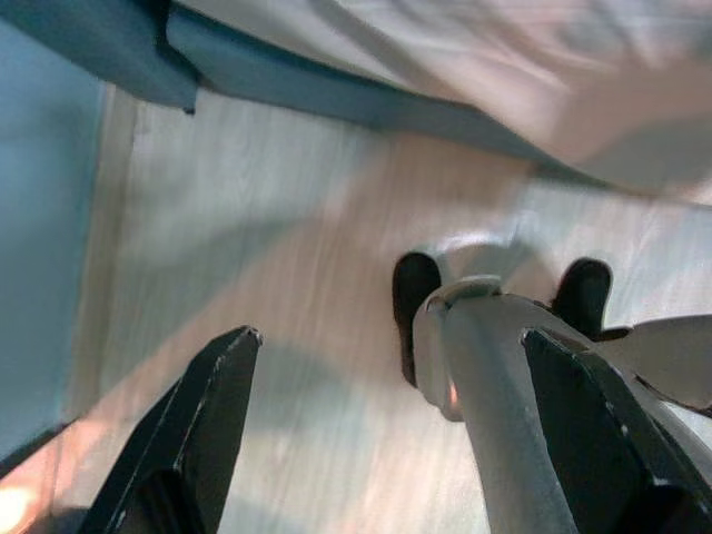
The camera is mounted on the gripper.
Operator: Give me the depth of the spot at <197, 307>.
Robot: 63.5 centimetres
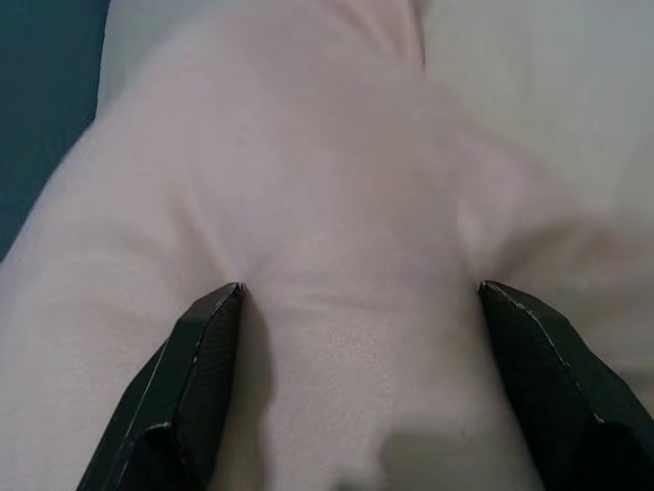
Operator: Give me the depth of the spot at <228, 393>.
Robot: 9.2 centimetres
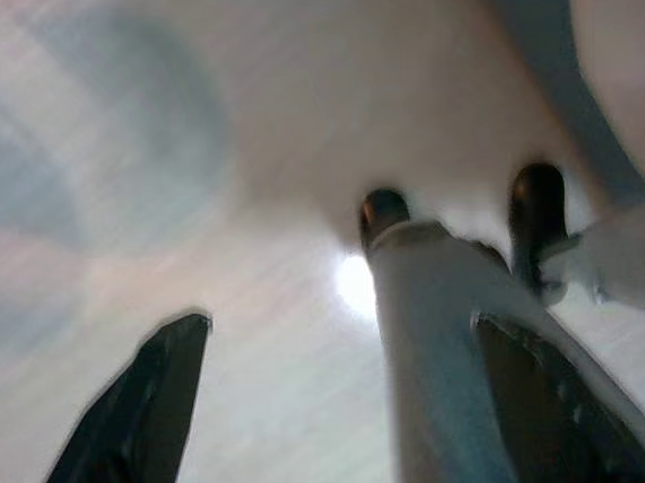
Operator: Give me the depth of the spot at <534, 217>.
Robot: 55.1 centimetres
